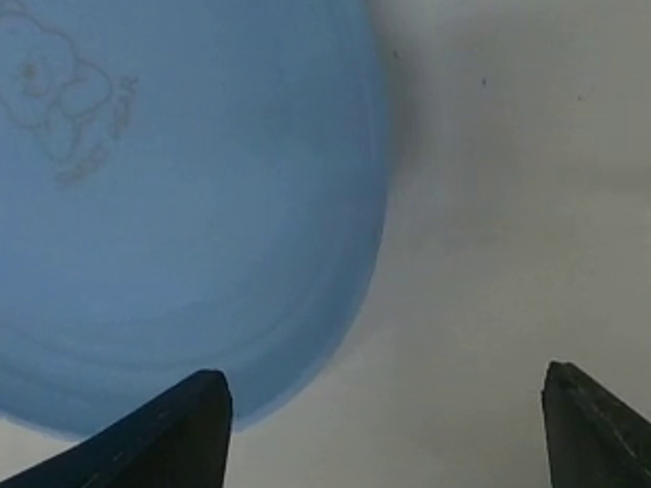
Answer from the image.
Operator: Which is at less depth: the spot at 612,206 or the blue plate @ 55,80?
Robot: spot at 612,206
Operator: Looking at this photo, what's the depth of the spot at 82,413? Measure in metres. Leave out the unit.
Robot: 0.26
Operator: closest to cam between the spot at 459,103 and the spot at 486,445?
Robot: spot at 459,103
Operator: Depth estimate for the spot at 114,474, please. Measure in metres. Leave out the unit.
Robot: 0.10
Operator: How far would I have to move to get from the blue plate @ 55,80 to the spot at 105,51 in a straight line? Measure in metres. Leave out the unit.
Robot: 0.02
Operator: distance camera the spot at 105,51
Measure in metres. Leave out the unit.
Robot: 0.21
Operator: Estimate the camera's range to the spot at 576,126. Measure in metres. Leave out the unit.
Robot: 0.18
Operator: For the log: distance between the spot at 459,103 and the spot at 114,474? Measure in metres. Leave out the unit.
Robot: 0.12
